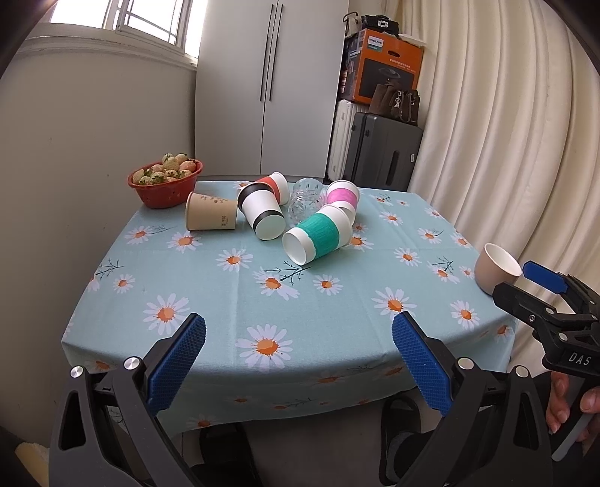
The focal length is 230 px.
Pixel (394,327) appears at a camera distance of 11 centimetres.
Out of pixel (443,363) and pixel (480,262), closest to the camera is pixel (443,363).
Between pixel (332,147) and pixel (246,427), the lens is nearest to pixel (246,427).
The estimated depth of pixel (319,130) from the camera is 155 centimetres.
Looking through the camera, pixel (345,289) is about 32 centimetres away.
